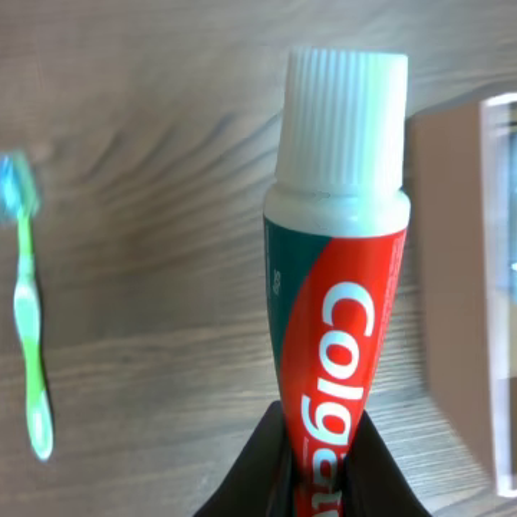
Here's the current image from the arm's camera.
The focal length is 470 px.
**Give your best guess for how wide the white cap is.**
17 millimetres

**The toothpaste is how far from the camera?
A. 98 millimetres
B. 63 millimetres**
B

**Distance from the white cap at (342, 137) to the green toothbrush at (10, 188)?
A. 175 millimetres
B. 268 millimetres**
B

